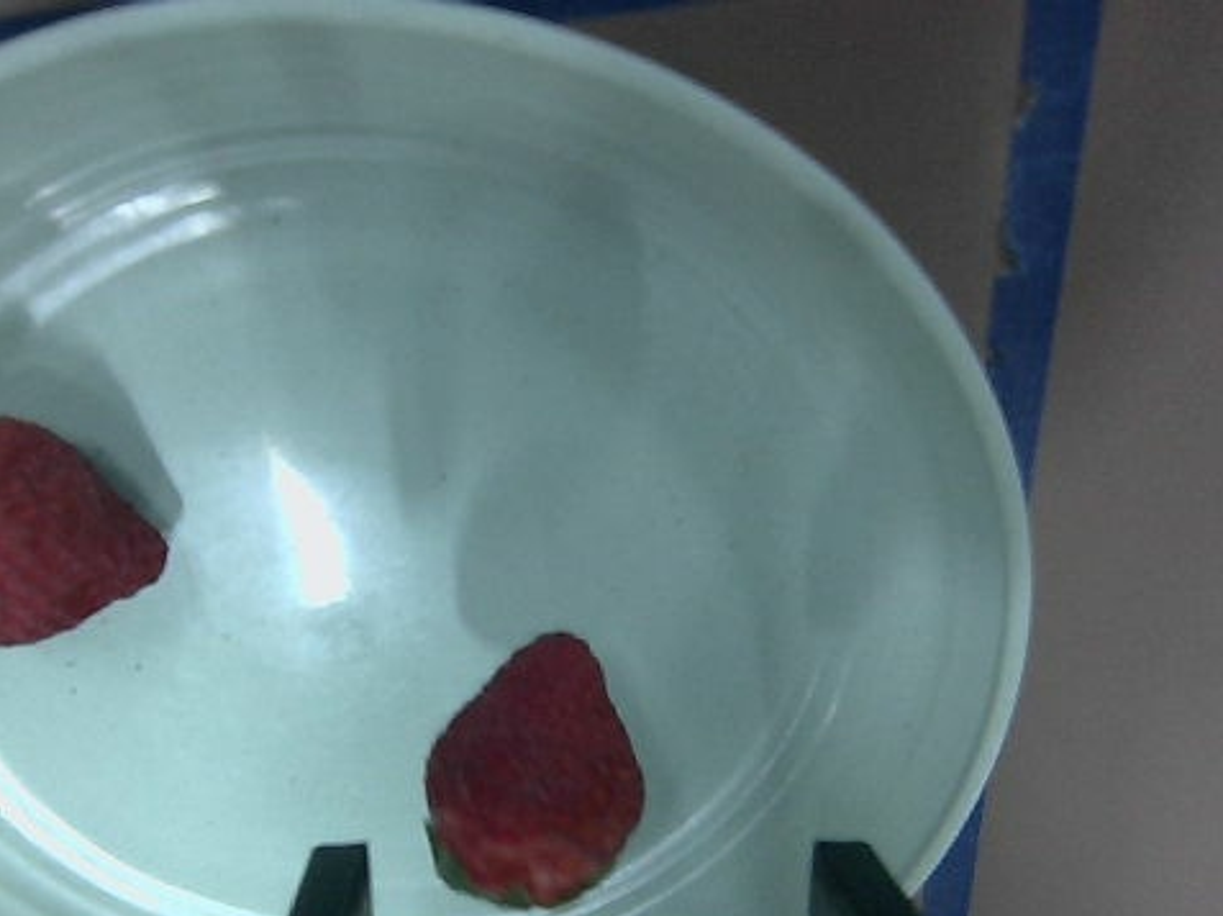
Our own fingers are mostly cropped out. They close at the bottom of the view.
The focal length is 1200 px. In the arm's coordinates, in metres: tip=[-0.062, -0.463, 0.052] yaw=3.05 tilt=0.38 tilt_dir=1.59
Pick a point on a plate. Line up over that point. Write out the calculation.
Plate: at (467, 334)
Where the gripper would land: (578, 763)
Gap right in the image ~ -0.014 m
Gap up in the image ~ 0.063 m
Image right, in the arm's axes = (cos(yaw), sin(yaw)) = (cos(3.05), sin(3.05)) = (-0.996, 0.091)
Image up, in the arm's axes = (-sin(yaw), cos(yaw)) = (-0.091, -0.996)
Move = gap right * image right + gap up * image up = -0.014 * (-0.996, 0.091) + 0.063 * (-0.091, -0.996) = (0.008, -0.064) m
New position = tip + move = (-0.062, -0.463) + (0.008, -0.064) = (-0.054, -0.527) m
Distance to move = sqrt(0.008**2 + (-0.064)**2) = 0.064 m
Lined up before moving (within 0.02 m)? 0.064 >= 0.02, so no
